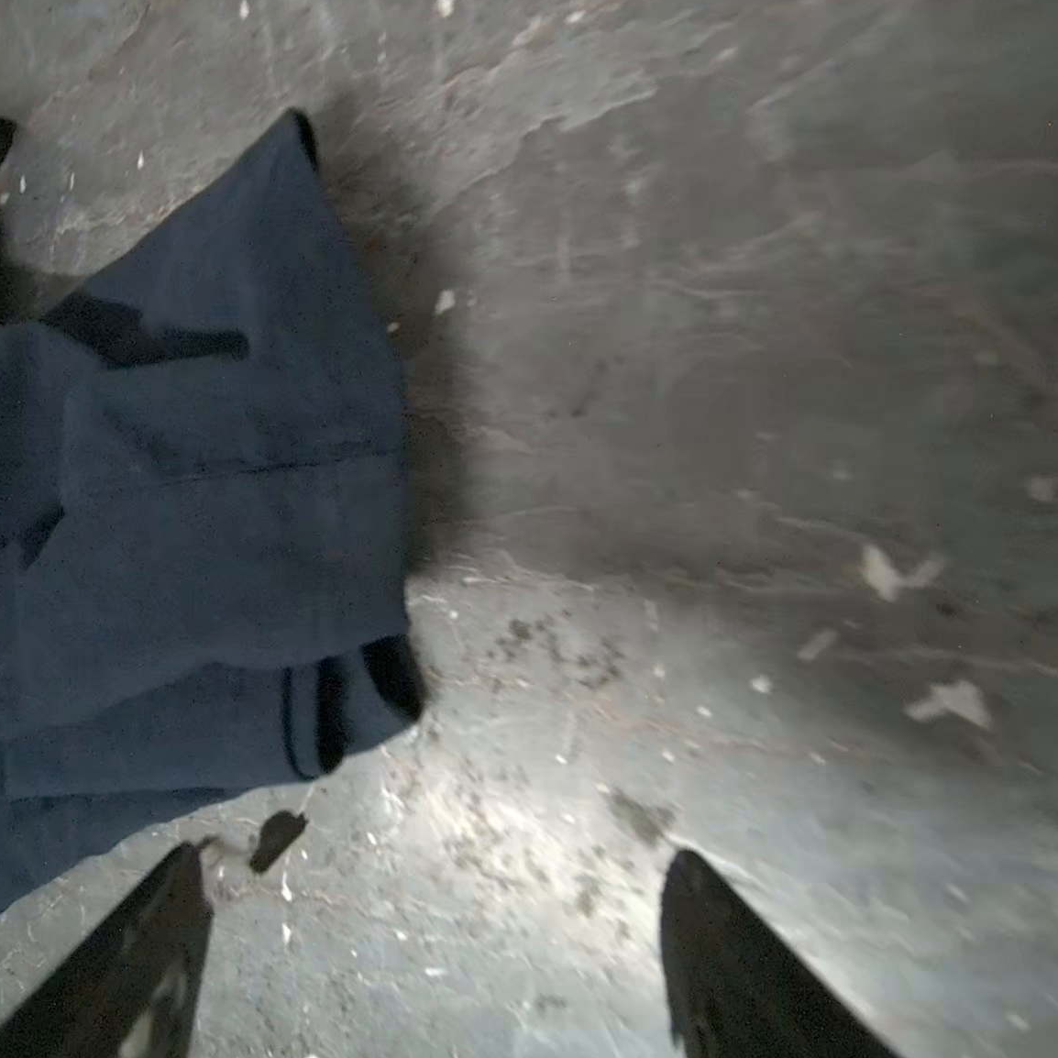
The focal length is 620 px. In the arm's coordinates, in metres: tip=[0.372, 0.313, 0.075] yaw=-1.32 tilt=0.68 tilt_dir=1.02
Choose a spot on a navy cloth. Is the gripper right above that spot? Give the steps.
Navy cloth: at (0, 578)
Going straight down, the gripper lands at: (561, 746)
Error right in the image ≈ -0.171 m
Error up in the image ≈ 0.033 m
Image right, in the arm's axes = (cos(yaw), sin(yaw)) = (cos(-1.32), sin(-1.32)) = (0.248, -0.969)
Image up, in the arm's axes = (-sin(yaw), cos(yaw)) = (0.969, 0.248)
Move = error right · image right + error up · image up = -0.171 · (0.248, -0.969) + 0.033 · (0.969, 0.248) = (-0.010, 0.174) m
Goal = tip + move = (0.372, 0.313) + (-0.010, 0.174) = (0.362, 0.487) m
Distance to move = √((-0.010)² + 0.174²) = 0.174 m
Lined up (within 0.02 m)? 0.174 ≥ 0.02, so no
